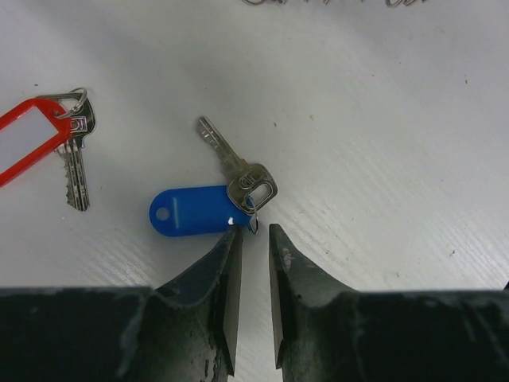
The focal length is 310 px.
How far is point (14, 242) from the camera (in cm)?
12.9
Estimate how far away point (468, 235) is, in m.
0.185
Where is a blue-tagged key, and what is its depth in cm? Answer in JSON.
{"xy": [196, 210], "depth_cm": 14.5}
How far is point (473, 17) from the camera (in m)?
0.194
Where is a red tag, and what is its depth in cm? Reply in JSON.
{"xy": [33, 131], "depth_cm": 13.0}
